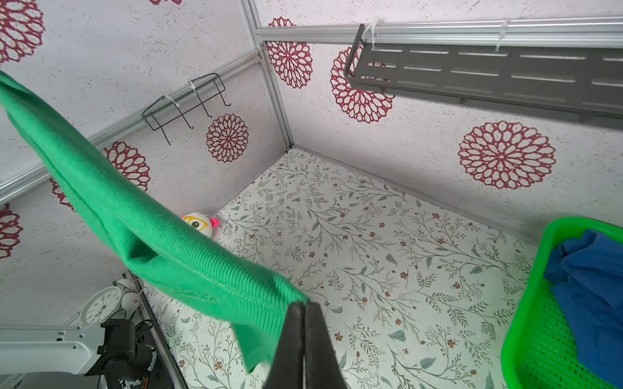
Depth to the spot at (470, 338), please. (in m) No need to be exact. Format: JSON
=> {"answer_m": 0.47}
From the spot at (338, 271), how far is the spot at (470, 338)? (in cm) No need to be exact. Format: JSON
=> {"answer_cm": 28}
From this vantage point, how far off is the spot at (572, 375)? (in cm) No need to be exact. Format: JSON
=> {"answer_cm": 41}
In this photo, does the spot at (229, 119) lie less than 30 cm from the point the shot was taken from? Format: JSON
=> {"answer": false}
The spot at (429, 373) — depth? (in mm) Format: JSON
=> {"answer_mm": 452}
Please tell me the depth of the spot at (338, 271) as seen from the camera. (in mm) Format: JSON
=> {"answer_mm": 611}
